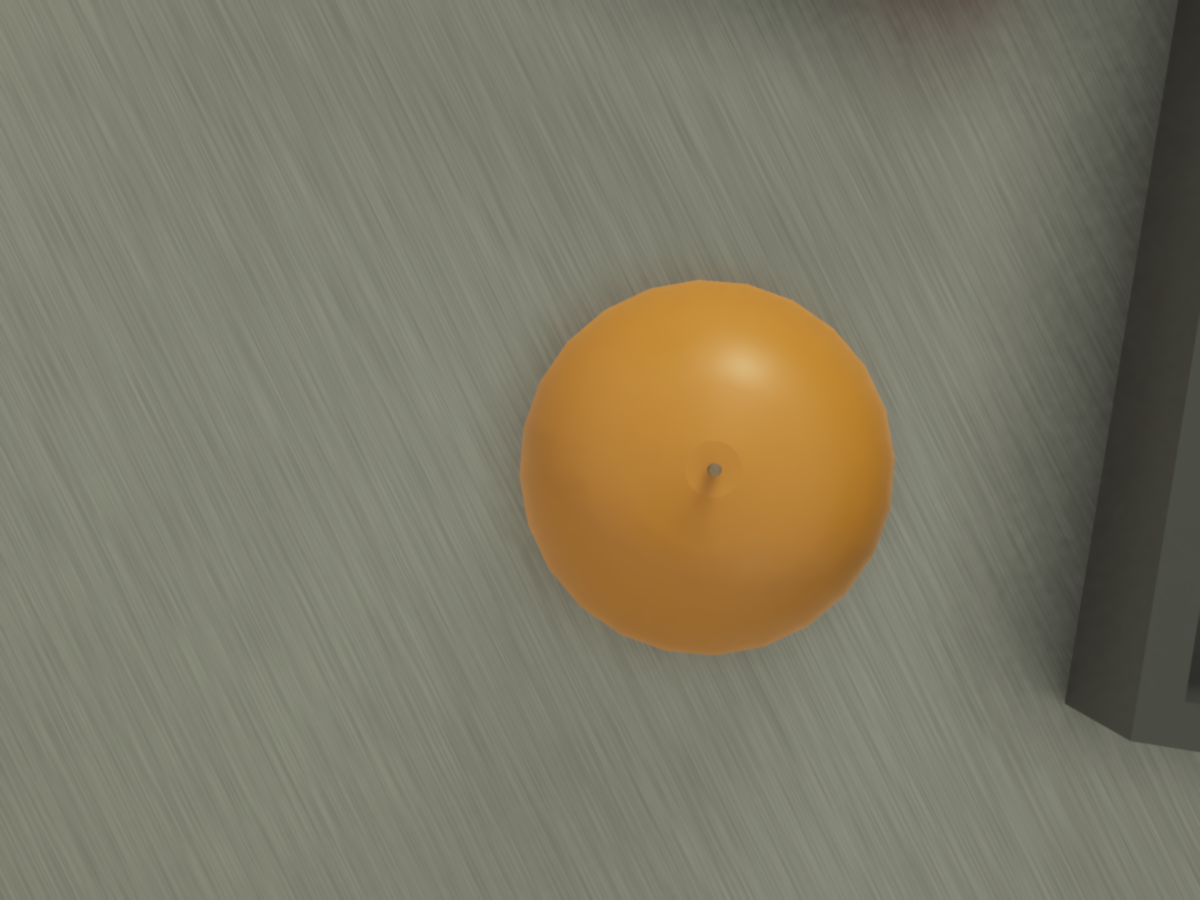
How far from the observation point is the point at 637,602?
543 millimetres

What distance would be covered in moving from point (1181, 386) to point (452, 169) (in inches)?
6.78

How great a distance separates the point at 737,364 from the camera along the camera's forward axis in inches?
21.08

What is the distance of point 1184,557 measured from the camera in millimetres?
529

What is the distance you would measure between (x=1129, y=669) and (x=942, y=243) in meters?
0.11

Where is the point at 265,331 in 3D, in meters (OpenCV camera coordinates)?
(-0.075, -0.027, 0.603)

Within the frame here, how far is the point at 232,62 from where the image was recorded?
0.60 m

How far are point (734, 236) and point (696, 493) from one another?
9.3 cm

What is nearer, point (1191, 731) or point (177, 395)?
point (1191, 731)

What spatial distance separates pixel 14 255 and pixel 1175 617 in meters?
0.27

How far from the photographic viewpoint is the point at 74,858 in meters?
0.60

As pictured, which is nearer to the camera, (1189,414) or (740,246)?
(1189,414)

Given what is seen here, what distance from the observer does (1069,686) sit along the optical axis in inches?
23.67

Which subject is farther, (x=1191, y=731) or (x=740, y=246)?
(x=740, y=246)

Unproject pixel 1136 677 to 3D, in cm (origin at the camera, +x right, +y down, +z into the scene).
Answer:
(10.7, 4.5, 53.3)

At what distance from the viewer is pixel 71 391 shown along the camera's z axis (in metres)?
0.60

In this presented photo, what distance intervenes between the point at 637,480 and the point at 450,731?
0.10m

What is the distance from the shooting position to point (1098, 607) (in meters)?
0.58

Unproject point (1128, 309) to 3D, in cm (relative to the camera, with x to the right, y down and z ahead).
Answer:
(11.9, -3.2, 60.3)

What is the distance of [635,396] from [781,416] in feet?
0.10

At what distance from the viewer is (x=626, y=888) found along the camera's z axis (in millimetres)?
604
